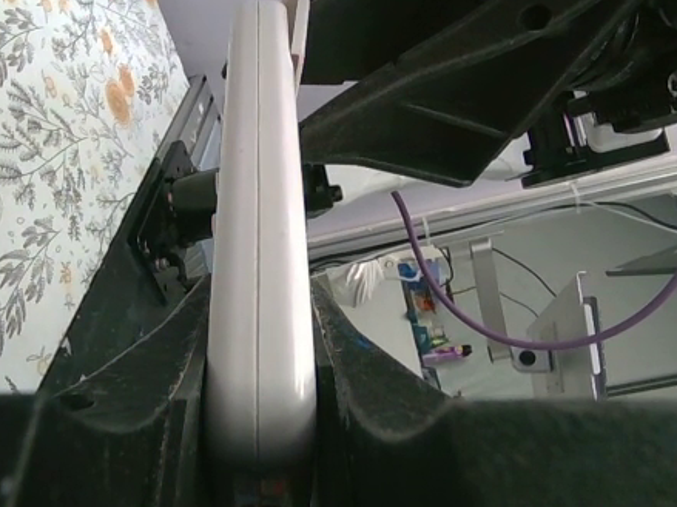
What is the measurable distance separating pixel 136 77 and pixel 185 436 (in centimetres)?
52.8

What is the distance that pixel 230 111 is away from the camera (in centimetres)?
13.0

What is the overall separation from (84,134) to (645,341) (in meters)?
3.75

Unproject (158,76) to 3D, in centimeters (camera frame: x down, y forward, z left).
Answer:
(-18.4, 60.1, 18.7)

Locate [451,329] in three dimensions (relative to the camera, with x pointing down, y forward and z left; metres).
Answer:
(0.420, 3.529, -0.624)

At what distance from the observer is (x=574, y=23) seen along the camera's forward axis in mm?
188

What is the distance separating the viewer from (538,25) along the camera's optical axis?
179 mm

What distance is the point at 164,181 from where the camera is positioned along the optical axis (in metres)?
0.54

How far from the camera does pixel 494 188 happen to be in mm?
871

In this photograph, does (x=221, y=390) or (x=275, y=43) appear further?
(x=275, y=43)

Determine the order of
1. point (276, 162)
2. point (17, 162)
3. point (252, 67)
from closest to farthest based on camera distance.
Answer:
point (276, 162)
point (252, 67)
point (17, 162)

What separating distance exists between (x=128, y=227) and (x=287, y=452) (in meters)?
0.41

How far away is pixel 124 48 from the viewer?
523mm

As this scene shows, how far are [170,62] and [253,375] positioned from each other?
63.9 centimetres

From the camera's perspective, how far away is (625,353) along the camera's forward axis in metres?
3.58

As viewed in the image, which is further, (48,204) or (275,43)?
(48,204)

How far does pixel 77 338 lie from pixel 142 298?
0.10 m

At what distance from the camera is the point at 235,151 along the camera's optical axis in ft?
0.39

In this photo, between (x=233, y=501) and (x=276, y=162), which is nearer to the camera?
(x=233, y=501)

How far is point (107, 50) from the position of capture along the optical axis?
485 millimetres

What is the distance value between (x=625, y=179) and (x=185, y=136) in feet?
1.93

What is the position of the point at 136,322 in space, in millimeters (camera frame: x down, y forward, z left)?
(51, 438, 150)

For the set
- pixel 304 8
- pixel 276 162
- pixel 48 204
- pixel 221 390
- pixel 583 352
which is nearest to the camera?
pixel 221 390
